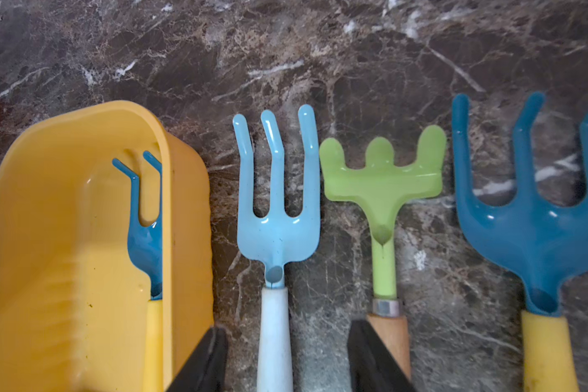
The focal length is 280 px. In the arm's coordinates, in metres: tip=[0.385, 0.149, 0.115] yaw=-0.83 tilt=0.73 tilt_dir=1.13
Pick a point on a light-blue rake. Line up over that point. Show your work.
Light-blue rake: pixel (274, 210)
Spot straight below the gripper: (329, 295)
Gap right in the picture ~ -0.036 m
Gap up in the picture ~ 0.054 m
Picture right, in the arm's axes = (cos(yaw), sin(yaw)) = (cos(-0.83), sin(-0.83)) = (0.675, -0.738)
Picture up, in the arm's axes = (-sin(yaw), cos(yaw)) = (0.738, 0.675)
Move = gap right * picture right + gap up * picture up = -0.036 * (0.675, -0.738) + 0.054 * (0.738, 0.675) = (0.016, 0.063) m
Target = tip + move = (0.385, 0.149) + (0.016, 0.063) = (0.401, 0.212) m
Distance to move = sqrt(0.016**2 + 0.063**2) = 0.065 m
Already lined up (within 0.02 m)? 0.065 >= 0.02, so no
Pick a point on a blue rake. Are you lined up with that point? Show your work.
Blue rake: pixel (535, 228)
Spot straight below the gripper: (329, 295)
Gap right in the picture ~ 0.117 m
Gap up in the picture ~ 0.041 m
Picture right, in the arm's axes = (cos(yaw), sin(yaw)) = (cos(-0.83), sin(-0.83)) = (0.675, -0.738)
Picture up, in the arm's axes = (-sin(yaw), cos(yaw)) = (0.738, 0.675)
Move = gap right * picture right + gap up * picture up = 0.117 * (0.675, -0.738) + 0.041 * (0.738, 0.675) = (0.109, -0.059) m
Target = tip + move = (0.385, 0.149) + (0.109, -0.059) = (0.494, 0.090) m
Distance to move = sqrt(0.109**2 + (-0.059)**2) = 0.124 m
Lined up (within 0.02 m)? 0.124 >= 0.02, so no
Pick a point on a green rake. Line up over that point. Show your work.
Green rake: pixel (382, 185)
Spot straight below the gripper: (329, 295)
Gap right in the picture ~ 0.039 m
Gap up in the picture ~ 0.068 m
Picture right, in the arm's axes = (cos(yaw), sin(yaw)) = (cos(-0.83), sin(-0.83)) = (0.675, -0.738)
Picture up, in the arm's axes = (-sin(yaw), cos(yaw)) = (0.738, 0.675)
Move = gap right * picture right + gap up * picture up = 0.039 * (0.675, -0.738) + 0.068 * (0.738, 0.675) = (0.077, 0.017) m
Target = tip + move = (0.385, 0.149) + (0.077, 0.017) = (0.462, 0.166) m
Distance to move = sqrt(0.077**2 + 0.017**2) = 0.079 m
Already lined up (within 0.02 m)? 0.079 >= 0.02, so no
